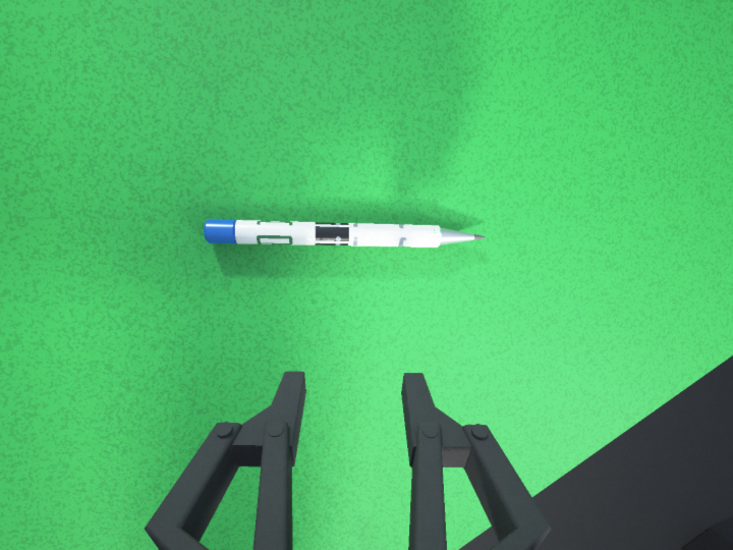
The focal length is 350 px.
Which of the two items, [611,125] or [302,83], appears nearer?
[302,83]

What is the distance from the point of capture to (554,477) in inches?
7.93

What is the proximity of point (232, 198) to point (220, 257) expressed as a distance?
0.027 meters

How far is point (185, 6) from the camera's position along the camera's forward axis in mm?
145

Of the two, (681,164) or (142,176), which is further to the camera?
(681,164)

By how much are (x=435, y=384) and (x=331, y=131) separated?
133mm

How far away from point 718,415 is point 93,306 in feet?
5.448

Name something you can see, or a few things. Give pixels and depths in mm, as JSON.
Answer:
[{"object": "pen", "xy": [331, 233], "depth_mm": 155}]

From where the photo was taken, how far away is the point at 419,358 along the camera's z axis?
18.0cm

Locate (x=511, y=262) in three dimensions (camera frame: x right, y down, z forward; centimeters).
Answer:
(7.4, -0.7, 18.1)

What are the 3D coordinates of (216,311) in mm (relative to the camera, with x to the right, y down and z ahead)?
(-69, 17, 162)

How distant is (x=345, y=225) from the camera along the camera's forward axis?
15.7 centimetres

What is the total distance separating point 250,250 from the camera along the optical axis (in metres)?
0.161

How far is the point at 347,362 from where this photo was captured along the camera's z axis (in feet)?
0.572

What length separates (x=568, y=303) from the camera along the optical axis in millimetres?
189

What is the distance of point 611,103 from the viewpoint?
0.178m

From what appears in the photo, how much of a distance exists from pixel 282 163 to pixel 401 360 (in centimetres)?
11.0
